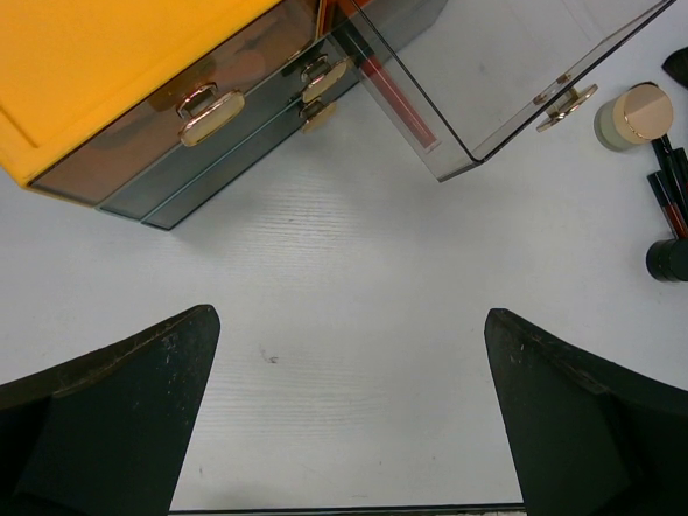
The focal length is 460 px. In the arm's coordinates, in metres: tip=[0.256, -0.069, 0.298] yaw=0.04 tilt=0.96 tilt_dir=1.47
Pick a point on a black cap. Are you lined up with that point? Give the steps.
Black cap: at (674, 260)
Spot straight below the gripper: (305, 301)
Offset right in the picture ~ 0.370 m
Offset up in the picture ~ 0.039 m
Picture right, in the arm's axes = (cos(yaw), sin(yaw)) = (cos(0.04), sin(0.04)) = (0.999, 0.040)
Picture up, in the arm's axes = (-sin(yaw), cos(yaw)) = (-0.040, 0.999)
Move = offset right * picture right + offset up * picture up = 0.370 * (0.999, 0.040) + 0.039 * (-0.040, 0.999) = (0.368, 0.054) m
Target = tip + move = (0.256, -0.069) + (0.368, 0.054) = (0.624, -0.015) m
Distance to move = sqrt(0.368**2 + 0.054**2) = 0.372 m
Lined up (within 0.02 m)? 0.372 >= 0.02, so no
